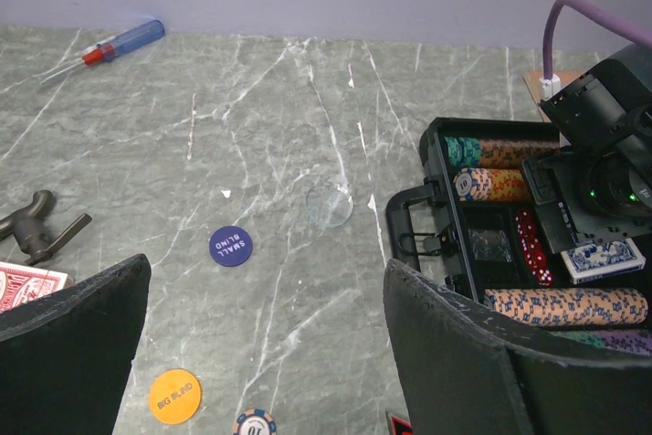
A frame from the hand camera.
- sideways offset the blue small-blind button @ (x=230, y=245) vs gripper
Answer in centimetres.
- left by 5.3 cm
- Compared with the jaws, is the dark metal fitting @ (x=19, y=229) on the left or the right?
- left
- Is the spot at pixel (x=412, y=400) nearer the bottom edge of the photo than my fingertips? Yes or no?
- yes
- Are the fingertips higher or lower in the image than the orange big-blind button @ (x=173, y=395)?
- higher
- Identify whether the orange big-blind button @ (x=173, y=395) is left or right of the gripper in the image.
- left
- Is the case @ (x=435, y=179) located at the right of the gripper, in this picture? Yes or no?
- yes
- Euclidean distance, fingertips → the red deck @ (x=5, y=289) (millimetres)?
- ~360 mm
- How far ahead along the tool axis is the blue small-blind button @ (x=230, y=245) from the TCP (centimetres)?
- ~17.4 cm
